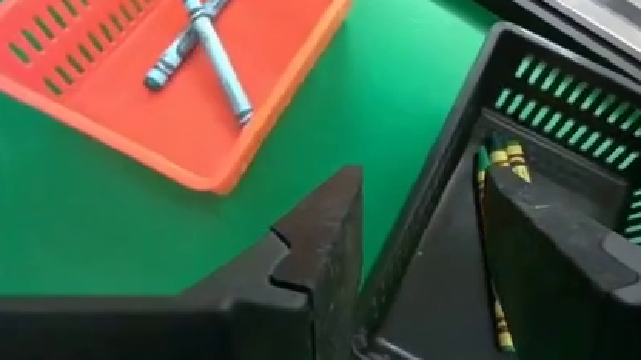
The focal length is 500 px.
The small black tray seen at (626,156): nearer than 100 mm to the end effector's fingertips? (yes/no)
No.
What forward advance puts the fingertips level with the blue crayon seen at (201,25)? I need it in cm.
Around 14.8 cm.
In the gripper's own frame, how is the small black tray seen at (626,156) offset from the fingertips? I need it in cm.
Right by 10.8 cm, down by 5.3 cm and forward by 12.6 cm.
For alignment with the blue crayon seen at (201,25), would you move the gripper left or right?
Left.
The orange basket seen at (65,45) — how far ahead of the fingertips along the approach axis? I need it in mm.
Around 118 mm.
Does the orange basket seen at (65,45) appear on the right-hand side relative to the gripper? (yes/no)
No.
